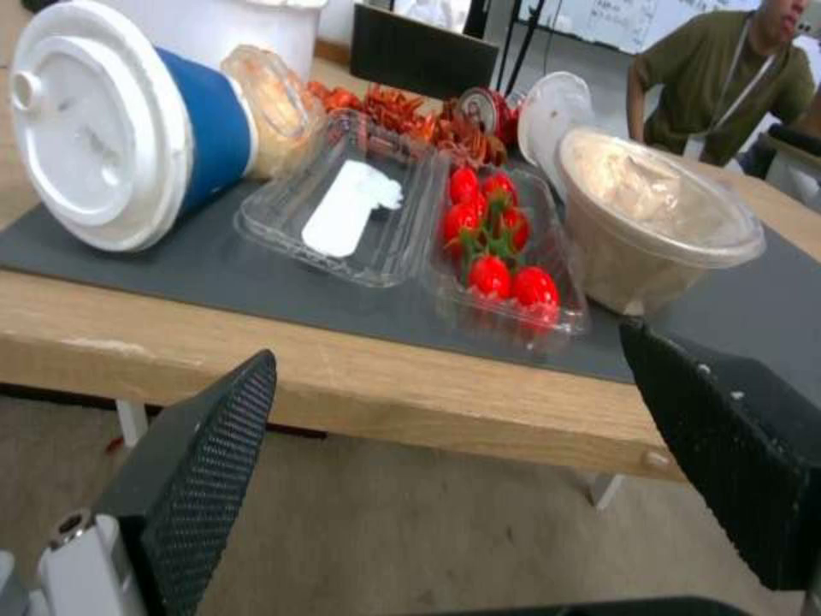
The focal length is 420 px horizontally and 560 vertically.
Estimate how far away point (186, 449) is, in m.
0.08
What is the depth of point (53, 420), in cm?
95.9
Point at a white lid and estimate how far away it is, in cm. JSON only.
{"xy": [98, 108], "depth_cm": 19.0}
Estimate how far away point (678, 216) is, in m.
0.36
